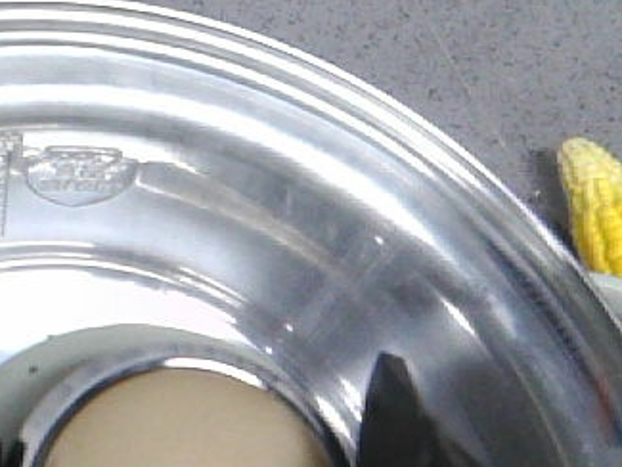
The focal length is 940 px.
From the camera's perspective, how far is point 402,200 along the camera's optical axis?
21.6cm

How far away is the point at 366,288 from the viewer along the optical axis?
22.7cm

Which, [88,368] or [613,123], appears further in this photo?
[613,123]

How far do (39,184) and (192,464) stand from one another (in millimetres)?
127

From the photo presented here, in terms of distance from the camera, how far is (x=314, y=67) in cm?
21.2

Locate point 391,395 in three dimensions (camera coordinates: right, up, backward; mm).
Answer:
(10, -19, -114)

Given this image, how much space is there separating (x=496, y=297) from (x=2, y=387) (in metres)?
0.125

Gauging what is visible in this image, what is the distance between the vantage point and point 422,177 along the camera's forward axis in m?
0.215

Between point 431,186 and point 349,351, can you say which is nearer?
point 431,186

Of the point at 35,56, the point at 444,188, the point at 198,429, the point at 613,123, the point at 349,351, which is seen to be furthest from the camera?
the point at 613,123

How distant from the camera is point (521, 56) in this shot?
441 millimetres

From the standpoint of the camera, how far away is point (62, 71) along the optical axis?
0.650 feet

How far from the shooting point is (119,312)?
245 mm

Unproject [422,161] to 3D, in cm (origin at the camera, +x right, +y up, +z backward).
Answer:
(2.4, 1.6, -21.5)

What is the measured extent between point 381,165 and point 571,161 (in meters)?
0.193

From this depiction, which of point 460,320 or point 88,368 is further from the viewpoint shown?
point 460,320

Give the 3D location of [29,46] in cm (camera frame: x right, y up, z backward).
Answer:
(-5.9, 3.9, -19.4)

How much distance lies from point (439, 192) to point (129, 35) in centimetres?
7.7

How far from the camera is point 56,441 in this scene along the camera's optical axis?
10.2 cm

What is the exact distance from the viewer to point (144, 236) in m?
0.235

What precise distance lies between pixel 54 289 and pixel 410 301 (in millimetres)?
92

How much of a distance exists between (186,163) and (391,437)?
11.9cm

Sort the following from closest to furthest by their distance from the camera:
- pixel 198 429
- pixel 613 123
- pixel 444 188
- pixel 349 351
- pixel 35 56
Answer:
pixel 198 429
pixel 35 56
pixel 444 188
pixel 349 351
pixel 613 123
